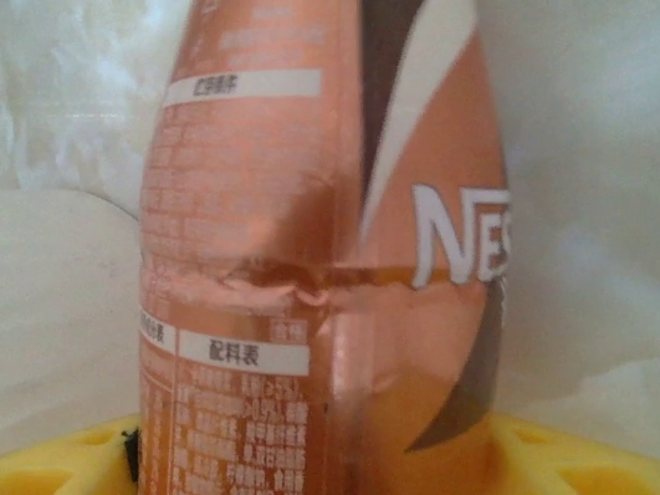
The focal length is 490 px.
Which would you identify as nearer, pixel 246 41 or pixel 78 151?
pixel 246 41

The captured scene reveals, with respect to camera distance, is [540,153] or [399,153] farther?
[540,153]

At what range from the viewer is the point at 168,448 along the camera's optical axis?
0.213 ft

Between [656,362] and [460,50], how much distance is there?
61mm

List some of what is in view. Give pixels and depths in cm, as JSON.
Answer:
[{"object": "orange-labelled bottle", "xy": [312, 321], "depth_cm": 5.9}]

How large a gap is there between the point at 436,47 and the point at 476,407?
4.9 cm

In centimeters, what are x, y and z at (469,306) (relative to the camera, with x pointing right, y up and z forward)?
(1.9, -0.8, 6.6)

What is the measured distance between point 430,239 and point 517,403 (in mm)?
53

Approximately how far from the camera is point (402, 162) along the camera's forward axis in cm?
6.1

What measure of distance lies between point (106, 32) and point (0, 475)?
0.447ft

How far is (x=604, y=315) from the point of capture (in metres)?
0.085

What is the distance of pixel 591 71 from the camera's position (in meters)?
0.080

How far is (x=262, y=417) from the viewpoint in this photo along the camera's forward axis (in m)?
0.060

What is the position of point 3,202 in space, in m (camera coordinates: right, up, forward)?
(-0.094, 0.013, 0.136)

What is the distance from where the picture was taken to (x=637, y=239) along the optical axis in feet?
0.264

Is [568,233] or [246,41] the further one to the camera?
[568,233]

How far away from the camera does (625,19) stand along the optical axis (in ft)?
0.250

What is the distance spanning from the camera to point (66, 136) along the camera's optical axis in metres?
0.181
